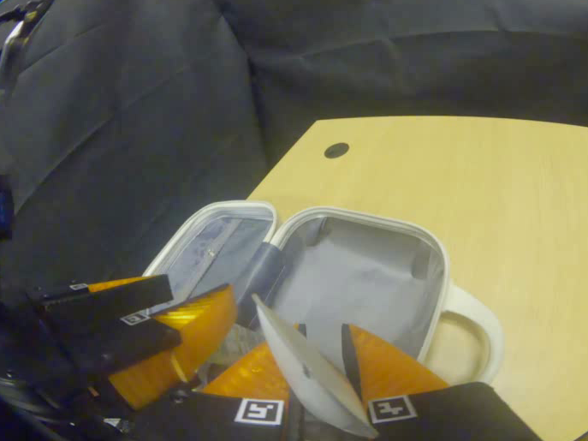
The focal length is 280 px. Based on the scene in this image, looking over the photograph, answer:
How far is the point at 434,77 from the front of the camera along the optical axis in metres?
0.505

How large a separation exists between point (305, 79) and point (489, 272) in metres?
0.797

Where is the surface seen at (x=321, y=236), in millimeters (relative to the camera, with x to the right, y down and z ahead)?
(35, 24, 351)

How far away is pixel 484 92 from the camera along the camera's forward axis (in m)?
0.445

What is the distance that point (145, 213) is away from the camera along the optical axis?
2.431ft

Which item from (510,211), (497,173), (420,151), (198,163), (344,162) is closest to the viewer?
(510,211)

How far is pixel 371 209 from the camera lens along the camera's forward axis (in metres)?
0.387

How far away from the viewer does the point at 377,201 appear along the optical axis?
1.277ft

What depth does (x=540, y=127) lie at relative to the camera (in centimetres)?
31.6

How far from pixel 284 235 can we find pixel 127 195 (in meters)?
0.595

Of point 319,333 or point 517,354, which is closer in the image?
point 517,354

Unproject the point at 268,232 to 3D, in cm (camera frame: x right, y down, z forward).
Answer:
(-3.3, 1.7, 34.6)

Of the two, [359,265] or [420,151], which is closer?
[359,265]

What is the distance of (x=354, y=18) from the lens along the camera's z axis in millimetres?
504

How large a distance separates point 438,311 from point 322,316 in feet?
0.470

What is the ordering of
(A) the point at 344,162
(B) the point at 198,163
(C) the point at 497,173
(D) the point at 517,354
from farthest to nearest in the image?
(B) the point at 198,163 > (A) the point at 344,162 > (C) the point at 497,173 > (D) the point at 517,354

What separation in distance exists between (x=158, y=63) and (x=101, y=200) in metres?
0.474

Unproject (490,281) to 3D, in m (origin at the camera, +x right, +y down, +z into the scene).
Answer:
(0.203, 0.076, 0.227)

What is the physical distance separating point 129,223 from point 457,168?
0.817 meters

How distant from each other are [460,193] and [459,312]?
200 millimetres

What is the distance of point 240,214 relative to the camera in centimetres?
40.0

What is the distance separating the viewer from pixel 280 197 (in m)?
0.509

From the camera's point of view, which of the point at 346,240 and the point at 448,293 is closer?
the point at 448,293
